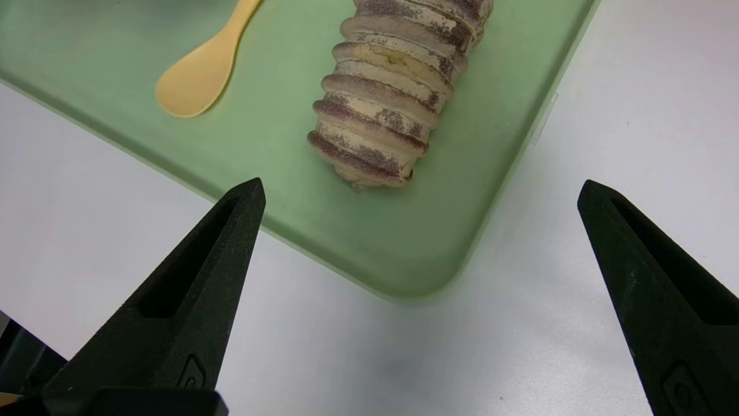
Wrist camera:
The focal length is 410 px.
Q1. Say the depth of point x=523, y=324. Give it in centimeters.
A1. 21.1 centimeters

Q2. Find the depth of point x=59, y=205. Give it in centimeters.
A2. 28.7 centimeters

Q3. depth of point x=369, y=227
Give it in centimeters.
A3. 23.3 centimeters

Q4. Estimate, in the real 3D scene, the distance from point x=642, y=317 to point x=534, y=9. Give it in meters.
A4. 0.198 meters

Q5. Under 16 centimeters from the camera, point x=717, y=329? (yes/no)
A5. yes

